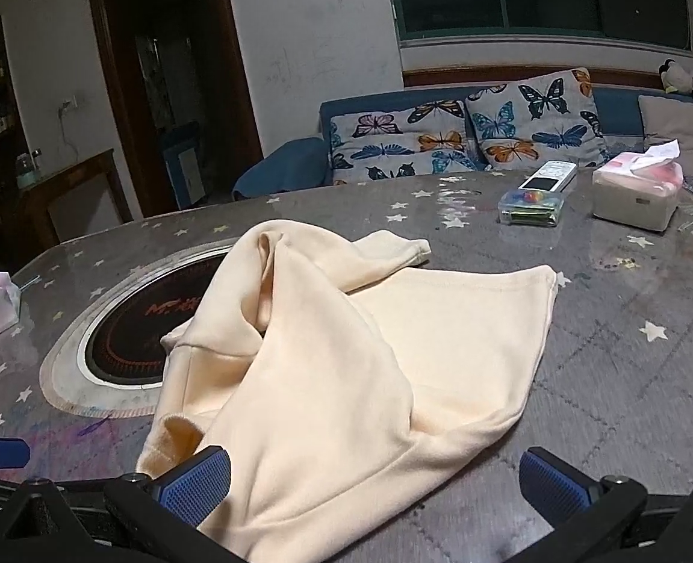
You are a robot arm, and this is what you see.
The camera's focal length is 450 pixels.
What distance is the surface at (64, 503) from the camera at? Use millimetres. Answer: It's 65 mm away.
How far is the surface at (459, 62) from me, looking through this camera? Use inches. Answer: 91.2 in from the camera.
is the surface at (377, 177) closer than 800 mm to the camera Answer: No.
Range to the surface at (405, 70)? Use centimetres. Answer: The camera is 224.9 cm from the surface at (405, 70).
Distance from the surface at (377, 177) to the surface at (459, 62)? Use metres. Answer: Just about 1.123 m.
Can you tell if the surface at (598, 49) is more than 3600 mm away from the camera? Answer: No.
